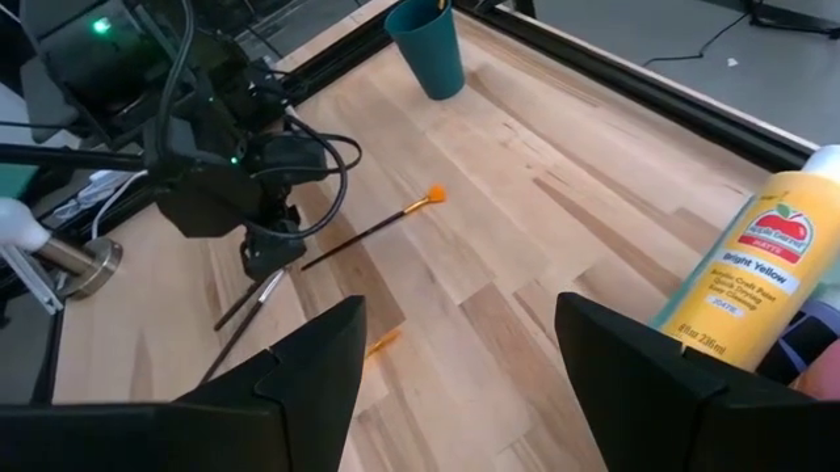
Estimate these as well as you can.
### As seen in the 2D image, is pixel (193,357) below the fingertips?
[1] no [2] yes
2

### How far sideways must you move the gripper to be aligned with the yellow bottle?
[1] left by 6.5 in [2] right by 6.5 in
2

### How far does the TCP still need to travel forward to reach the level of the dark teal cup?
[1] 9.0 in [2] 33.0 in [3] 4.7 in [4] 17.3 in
4

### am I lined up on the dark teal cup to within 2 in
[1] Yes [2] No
2

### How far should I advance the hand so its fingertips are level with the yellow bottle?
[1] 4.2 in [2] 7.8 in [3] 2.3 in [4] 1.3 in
1

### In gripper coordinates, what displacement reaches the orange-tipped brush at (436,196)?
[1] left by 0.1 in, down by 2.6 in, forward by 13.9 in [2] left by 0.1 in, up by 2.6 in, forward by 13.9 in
1

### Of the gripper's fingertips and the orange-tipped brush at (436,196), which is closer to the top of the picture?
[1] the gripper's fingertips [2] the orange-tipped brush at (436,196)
2

